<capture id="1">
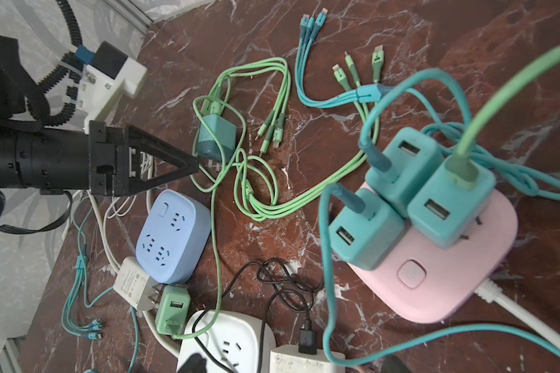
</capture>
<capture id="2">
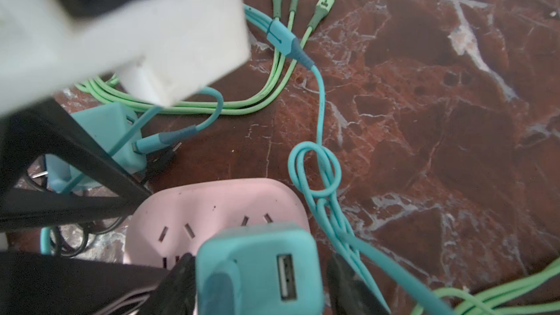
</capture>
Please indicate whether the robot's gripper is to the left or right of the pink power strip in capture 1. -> left
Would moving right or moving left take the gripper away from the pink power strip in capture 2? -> right
